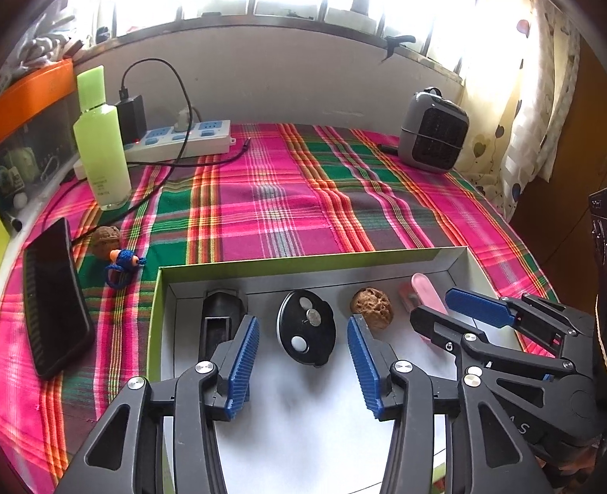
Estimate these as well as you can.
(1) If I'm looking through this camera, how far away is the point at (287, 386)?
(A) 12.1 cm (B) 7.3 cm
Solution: A
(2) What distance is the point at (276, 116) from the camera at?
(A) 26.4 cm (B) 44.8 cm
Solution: B
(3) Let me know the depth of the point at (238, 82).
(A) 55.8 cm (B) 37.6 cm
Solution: B
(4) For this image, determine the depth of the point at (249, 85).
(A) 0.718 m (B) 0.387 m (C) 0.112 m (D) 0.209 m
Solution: B
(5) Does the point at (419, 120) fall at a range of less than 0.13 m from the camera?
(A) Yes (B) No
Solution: B
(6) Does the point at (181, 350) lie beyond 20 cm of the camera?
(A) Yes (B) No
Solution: B
